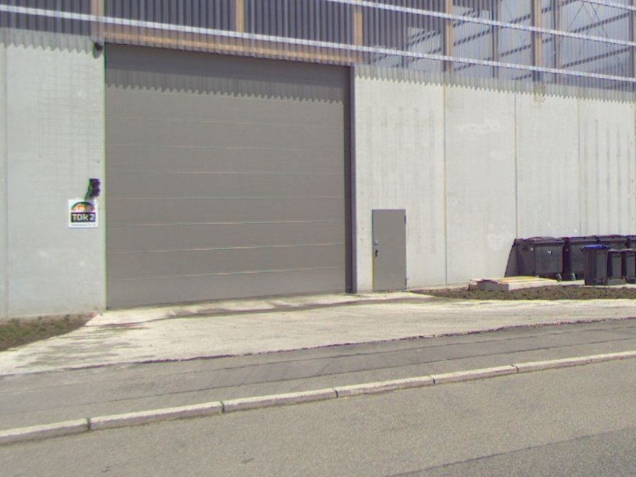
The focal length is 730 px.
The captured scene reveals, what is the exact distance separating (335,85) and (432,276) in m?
5.94

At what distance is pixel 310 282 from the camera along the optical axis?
65.6 ft

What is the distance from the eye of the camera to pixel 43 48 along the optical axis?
17080mm

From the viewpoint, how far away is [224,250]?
19.0 metres

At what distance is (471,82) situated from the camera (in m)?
21.4

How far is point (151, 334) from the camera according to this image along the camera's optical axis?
11.1 metres

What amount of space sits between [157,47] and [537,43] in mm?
11565

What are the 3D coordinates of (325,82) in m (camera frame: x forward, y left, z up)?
(20.03, -0.22, 4.08)

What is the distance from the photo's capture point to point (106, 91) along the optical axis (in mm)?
17893

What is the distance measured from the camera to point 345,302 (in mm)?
17153

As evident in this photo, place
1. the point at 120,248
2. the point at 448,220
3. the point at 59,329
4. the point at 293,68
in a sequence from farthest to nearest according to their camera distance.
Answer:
the point at 448,220 → the point at 293,68 → the point at 120,248 → the point at 59,329

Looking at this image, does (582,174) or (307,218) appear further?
(582,174)

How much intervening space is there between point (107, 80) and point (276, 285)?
20.6ft

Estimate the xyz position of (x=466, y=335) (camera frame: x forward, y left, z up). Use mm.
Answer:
(9002, -1839, -1154)

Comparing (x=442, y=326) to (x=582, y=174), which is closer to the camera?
(x=442, y=326)

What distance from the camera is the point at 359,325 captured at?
10377mm

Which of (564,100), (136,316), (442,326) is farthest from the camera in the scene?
(564,100)

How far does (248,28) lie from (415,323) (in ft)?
37.3

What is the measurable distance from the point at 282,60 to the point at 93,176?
18.1 feet

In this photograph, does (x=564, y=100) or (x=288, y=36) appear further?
(x=564, y=100)

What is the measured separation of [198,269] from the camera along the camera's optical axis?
18.9 metres

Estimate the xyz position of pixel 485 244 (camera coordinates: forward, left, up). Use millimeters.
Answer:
(21822, -5054, -180)

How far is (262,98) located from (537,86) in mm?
8939
